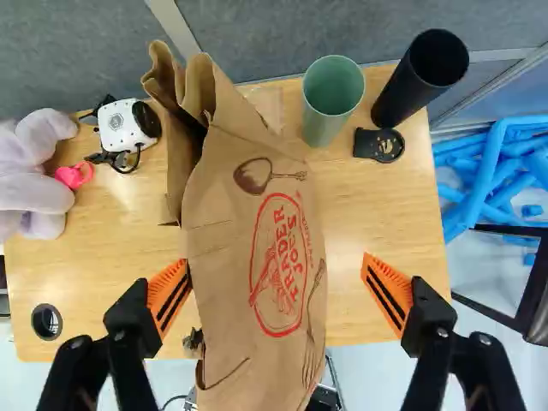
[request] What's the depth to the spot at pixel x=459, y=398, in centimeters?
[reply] Somewhere near 106.4 centimeters.
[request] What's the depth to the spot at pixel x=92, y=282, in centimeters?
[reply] Somewhere near 47.5 centimeters.
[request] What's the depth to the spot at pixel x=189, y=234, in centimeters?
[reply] Somewhere near 15.3 centimeters.
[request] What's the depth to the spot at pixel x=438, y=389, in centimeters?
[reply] Somewhere near 8.1 centimeters.
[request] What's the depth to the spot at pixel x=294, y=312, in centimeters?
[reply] Somewhere near 28.5 centimeters.
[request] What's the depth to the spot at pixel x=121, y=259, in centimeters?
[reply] Somewhere near 47.3 centimeters.
